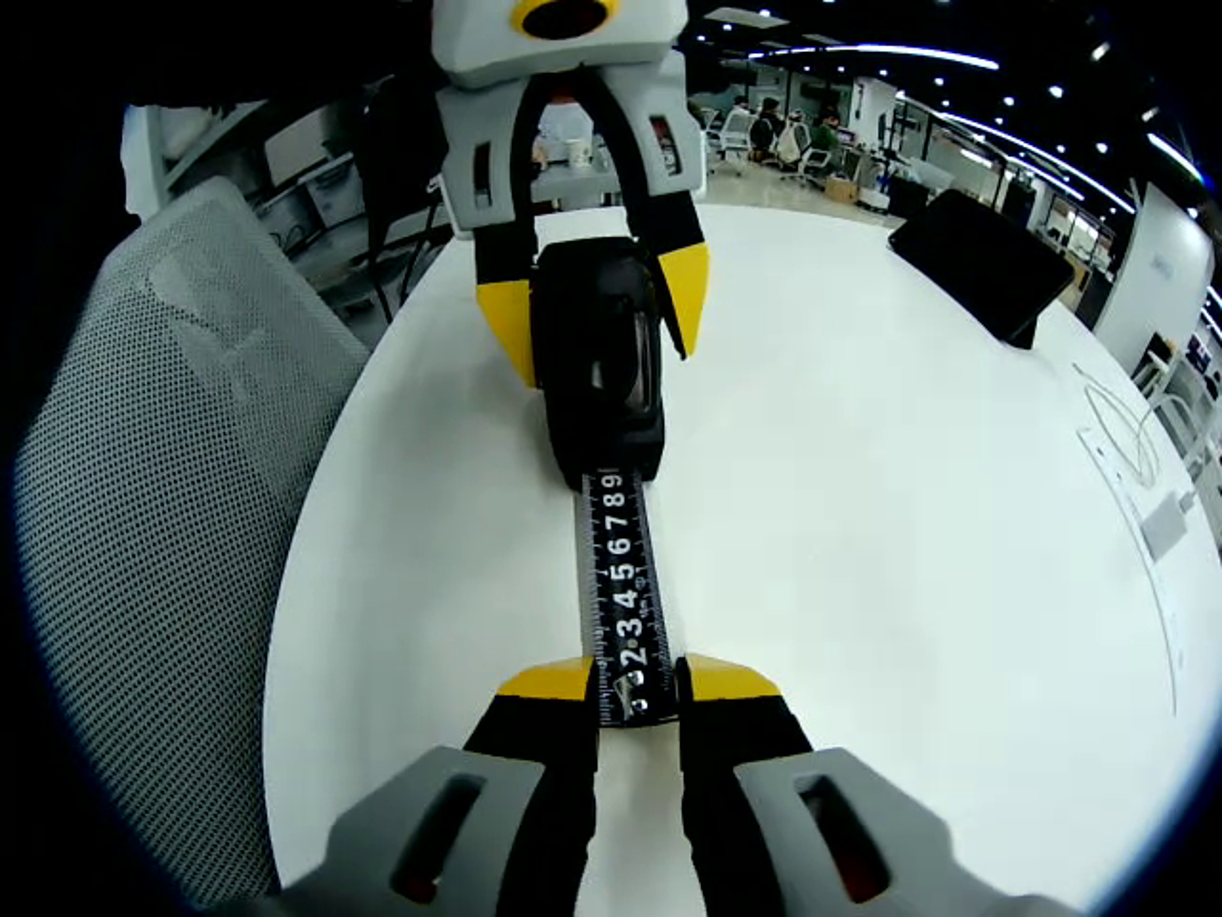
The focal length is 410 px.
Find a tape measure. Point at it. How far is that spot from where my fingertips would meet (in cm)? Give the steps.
Where the fingertips would meet: at (639, 655), depth ≈ 12.5 cm
Tape measure: at (625, 600), depth ≈ 12.8 cm
Forward = object depth − fingertip depth = 12.8 − 12.5 = 0.3 cm
Right of the fingertips ≈ -0.5 cm
Down from the fingertips ≈ -1.9 cm
Total distance = √(forward² + right² + down²) = √(0.3² + (-0.5)² + (-1.9)²) = 2.0 cm
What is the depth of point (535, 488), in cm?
17.1
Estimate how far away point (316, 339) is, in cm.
21.3
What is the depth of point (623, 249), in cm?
12.8
